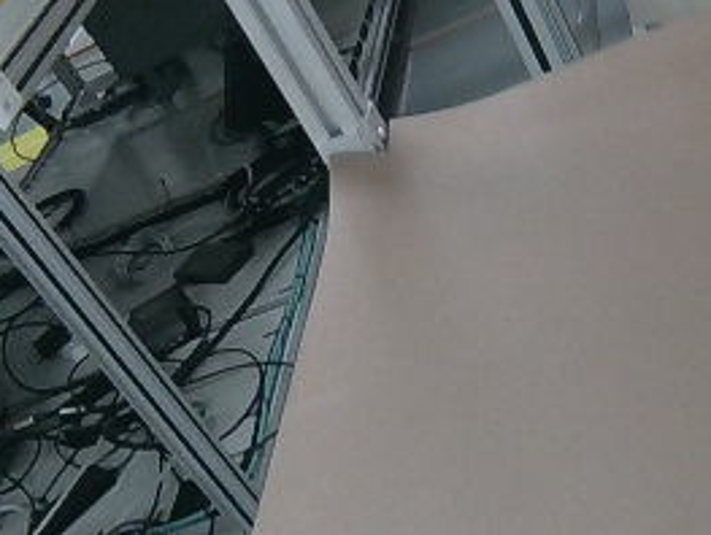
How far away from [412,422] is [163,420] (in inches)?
47.19

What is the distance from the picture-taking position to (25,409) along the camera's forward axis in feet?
7.626

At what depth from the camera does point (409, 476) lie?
0.483 metres

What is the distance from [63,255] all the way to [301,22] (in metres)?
0.963

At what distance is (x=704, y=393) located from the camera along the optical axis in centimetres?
43.8

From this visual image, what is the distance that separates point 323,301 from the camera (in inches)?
24.69

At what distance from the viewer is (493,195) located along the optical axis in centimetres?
62.7

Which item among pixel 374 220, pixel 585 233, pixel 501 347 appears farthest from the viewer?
pixel 374 220

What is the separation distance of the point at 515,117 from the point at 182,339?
1.708 meters

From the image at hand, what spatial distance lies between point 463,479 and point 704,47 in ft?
0.957

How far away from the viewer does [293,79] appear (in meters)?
0.691

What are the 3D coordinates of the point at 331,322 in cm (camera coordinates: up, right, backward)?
(-2.7, -1.2, -60.7)

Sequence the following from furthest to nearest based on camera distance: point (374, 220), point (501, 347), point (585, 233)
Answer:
1. point (374, 220)
2. point (585, 233)
3. point (501, 347)

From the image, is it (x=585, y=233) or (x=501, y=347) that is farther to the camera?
(x=585, y=233)

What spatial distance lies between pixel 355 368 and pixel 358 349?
0.045 ft

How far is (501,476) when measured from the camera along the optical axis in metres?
0.456

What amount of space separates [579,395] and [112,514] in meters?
1.607

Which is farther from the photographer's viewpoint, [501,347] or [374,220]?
[374,220]

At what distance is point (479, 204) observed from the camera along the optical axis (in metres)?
0.626

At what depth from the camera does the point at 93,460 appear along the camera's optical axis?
2129 millimetres

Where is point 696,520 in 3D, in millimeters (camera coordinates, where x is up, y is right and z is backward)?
(-81, 109, -392)

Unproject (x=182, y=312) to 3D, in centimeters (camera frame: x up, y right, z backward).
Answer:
(-8.4, -32.1, -235.4)
